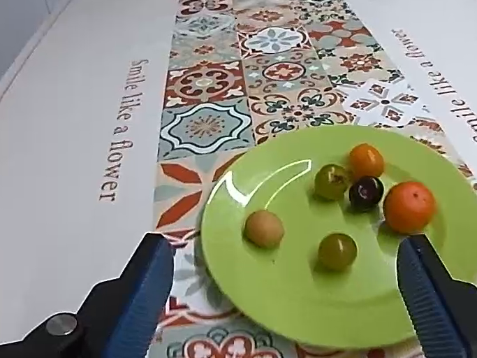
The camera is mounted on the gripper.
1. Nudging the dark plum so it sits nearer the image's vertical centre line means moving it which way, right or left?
left
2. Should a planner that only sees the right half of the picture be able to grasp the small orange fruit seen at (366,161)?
yes
